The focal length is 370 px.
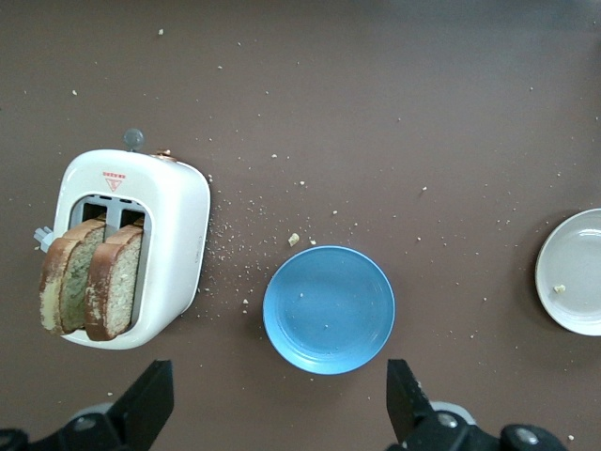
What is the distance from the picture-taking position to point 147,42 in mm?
526

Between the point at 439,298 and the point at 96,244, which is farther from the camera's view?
the point at 439,298

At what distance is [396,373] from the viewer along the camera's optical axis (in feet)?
0.439

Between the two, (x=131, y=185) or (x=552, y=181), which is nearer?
(x=131, y=185)

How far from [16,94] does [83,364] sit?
0.416m

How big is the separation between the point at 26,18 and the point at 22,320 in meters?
0.446

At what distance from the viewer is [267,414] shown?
580 mm

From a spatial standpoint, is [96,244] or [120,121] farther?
[120,121]

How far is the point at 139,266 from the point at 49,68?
357 millimetres

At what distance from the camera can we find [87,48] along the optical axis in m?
0.524

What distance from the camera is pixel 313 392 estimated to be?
57.8cm

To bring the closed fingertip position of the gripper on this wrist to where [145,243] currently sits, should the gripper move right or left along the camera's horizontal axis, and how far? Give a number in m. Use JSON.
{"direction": "left", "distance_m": 0.162}

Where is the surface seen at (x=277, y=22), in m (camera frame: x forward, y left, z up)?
(0.528, 0.039, 0.303)

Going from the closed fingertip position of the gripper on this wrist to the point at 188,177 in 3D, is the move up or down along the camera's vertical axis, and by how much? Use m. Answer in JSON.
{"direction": "up", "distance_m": 0.128}

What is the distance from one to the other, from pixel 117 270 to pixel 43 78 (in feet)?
1.232

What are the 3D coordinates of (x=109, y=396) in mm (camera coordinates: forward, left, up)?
(570, 307, -263)

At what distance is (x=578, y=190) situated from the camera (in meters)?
0.559

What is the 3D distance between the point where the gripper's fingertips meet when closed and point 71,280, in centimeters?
29.0

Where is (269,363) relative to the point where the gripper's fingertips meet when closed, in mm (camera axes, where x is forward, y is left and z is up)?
(408, 45, -148)

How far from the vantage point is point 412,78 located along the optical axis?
1.771 feet

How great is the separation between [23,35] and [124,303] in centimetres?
44.0

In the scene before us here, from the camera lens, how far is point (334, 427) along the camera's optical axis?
1.917 ft

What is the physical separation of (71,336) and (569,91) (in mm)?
752

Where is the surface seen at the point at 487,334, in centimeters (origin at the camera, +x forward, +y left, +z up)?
(57.6, -29.3, -16.7)

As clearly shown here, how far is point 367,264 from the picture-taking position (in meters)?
0.540
